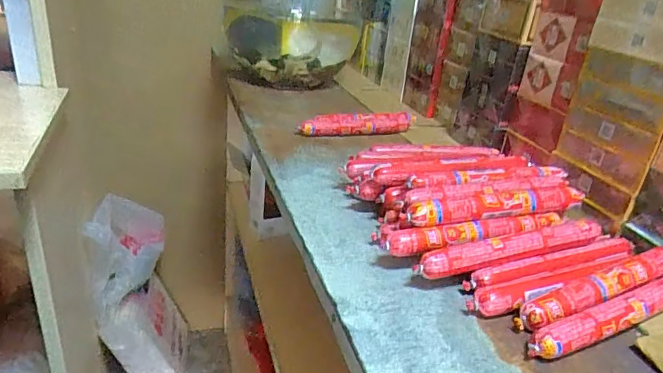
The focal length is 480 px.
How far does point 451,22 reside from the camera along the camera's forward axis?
29.06 inches

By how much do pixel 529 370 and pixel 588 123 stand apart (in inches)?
11.11

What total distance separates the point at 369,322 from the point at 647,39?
33.7 cm

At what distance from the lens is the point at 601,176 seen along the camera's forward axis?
46.3 centimetres

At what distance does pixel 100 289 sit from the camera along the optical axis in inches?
38.32

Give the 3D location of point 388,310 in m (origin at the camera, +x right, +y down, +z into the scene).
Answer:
(0.038, 0.084, 0.326)

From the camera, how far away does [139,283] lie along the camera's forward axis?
1079mm

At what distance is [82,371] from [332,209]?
0.794 m

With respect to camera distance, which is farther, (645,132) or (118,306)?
(118,306)

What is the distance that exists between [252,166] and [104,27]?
1.415 feet

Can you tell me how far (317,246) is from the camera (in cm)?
38.9

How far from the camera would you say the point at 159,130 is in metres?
1.206

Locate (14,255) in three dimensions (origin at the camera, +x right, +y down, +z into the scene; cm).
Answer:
(-71.6, 15.5, 109.0)

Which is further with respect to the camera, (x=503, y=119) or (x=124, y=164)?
(x=124, y=164)

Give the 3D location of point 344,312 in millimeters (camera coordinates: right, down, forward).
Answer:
(8, 83, 318)

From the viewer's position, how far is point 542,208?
1.306ft

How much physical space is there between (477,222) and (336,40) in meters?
0.903

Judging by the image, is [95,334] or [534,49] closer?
[534,49]

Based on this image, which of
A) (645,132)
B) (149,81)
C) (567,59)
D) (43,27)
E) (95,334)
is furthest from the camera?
(149,81)

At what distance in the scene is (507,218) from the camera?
1.270 feet

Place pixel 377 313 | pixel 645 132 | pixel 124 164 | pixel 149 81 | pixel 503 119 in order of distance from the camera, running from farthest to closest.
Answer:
pixel 124 164, pixel 149 81, pixel 503 119, pixel 645 132, pixel 377 313

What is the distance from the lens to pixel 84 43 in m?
1.043

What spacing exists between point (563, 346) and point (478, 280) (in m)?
0.070
